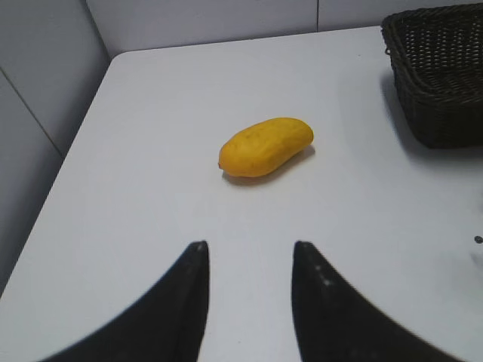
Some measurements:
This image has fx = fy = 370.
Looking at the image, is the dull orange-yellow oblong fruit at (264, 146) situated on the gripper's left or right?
Right
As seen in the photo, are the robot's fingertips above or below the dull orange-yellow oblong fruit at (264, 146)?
Below
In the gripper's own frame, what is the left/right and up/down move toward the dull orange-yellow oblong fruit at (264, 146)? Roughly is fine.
Right 2 cm, then down 6 cm
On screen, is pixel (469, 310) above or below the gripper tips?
Below
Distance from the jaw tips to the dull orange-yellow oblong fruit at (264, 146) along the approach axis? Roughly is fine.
~33 cm
